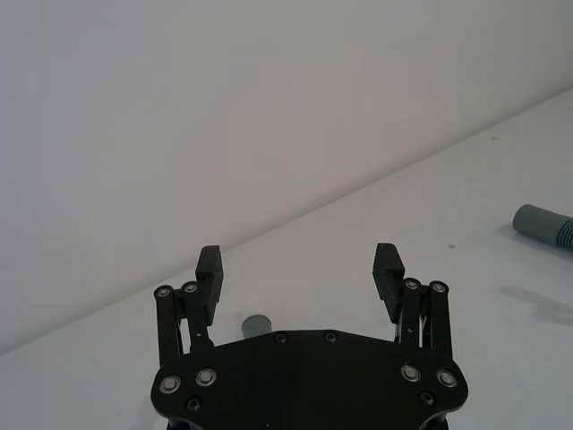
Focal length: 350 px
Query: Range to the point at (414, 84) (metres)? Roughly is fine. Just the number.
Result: 0.47
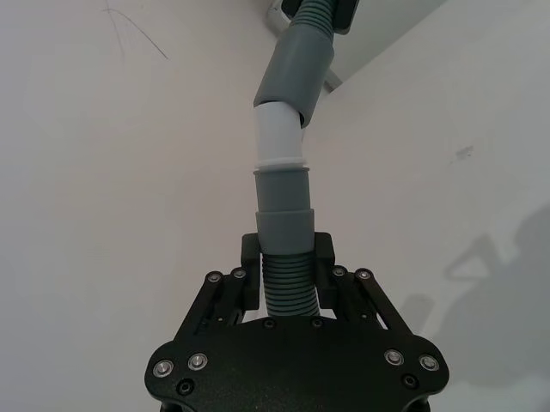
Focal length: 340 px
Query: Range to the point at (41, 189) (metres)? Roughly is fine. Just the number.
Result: 0.34
